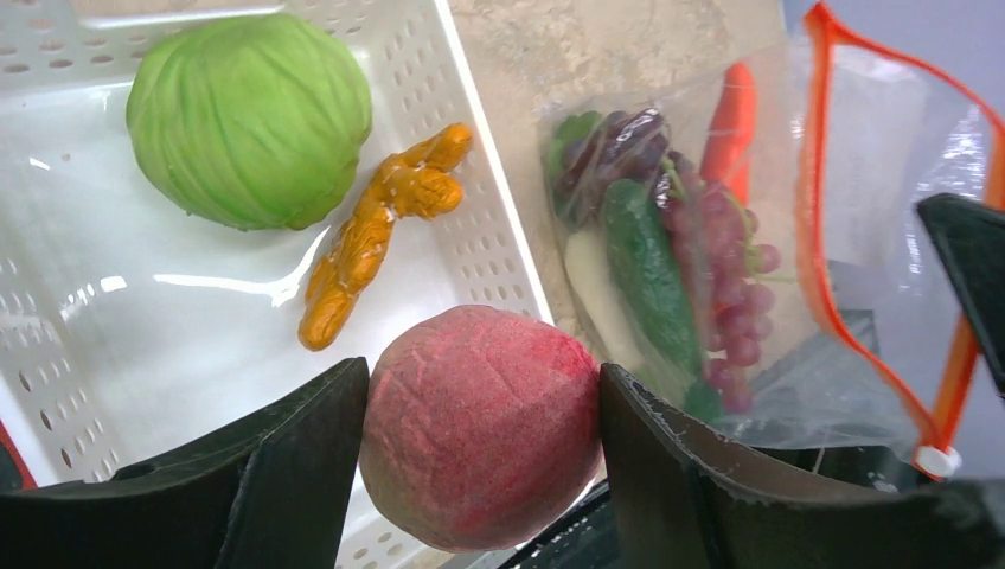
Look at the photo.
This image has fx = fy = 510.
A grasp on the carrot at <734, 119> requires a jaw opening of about 0.023 m.
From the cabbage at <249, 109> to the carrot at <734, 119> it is 0.246 m.
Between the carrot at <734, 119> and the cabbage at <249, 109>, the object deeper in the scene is the carrot.
